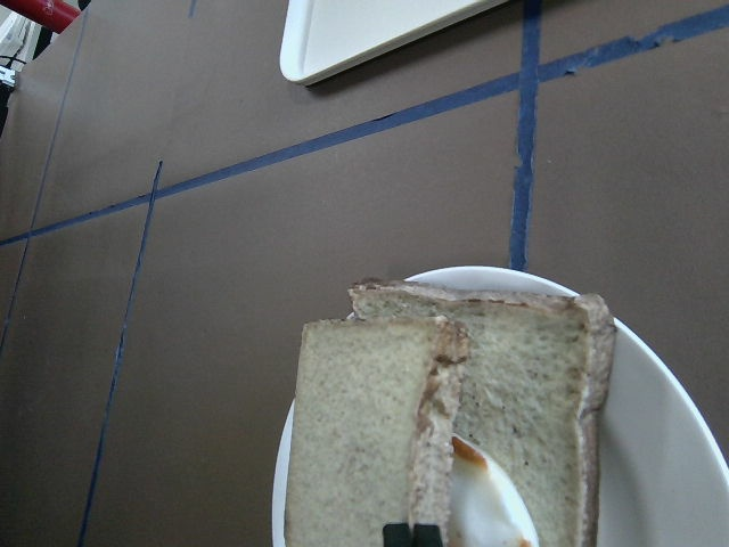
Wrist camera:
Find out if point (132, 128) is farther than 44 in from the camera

No.

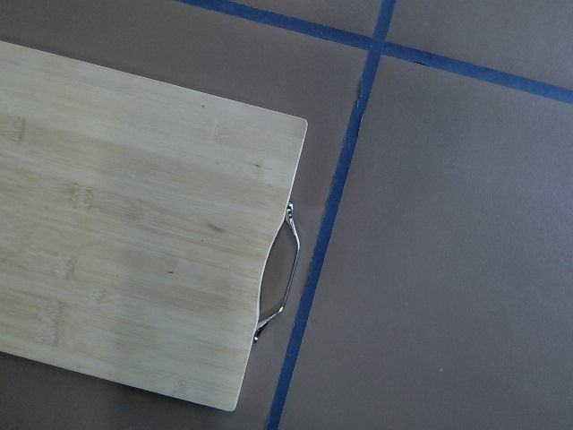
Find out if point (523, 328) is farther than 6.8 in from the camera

Yes.

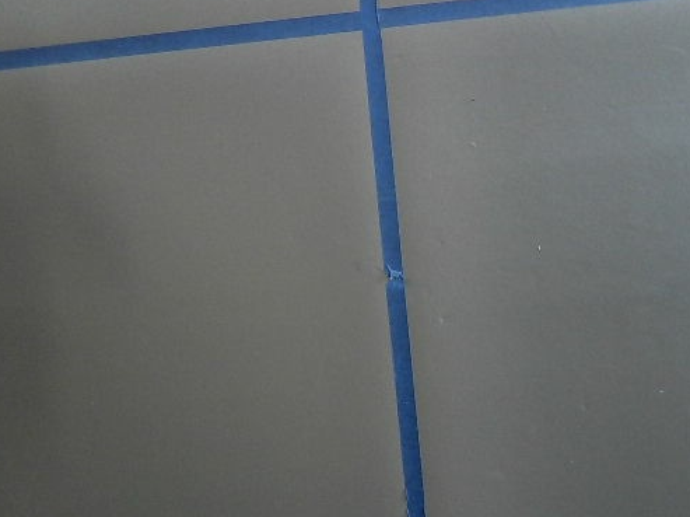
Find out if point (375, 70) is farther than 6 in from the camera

Yes.

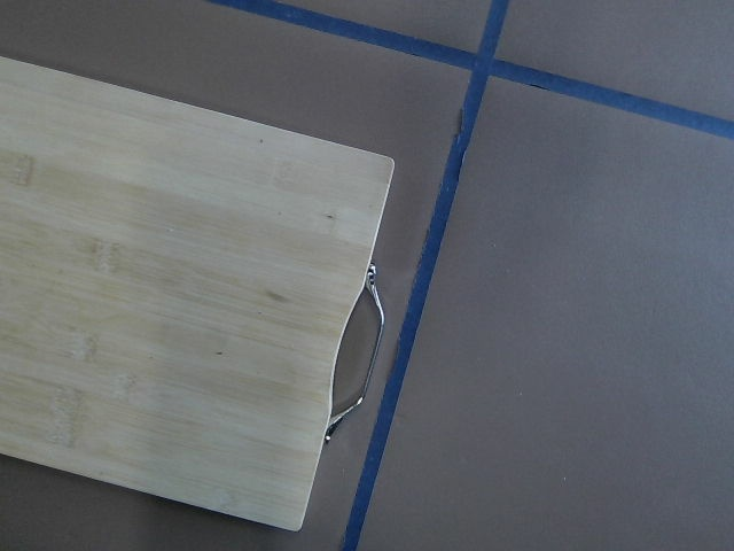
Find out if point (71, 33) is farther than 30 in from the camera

No.

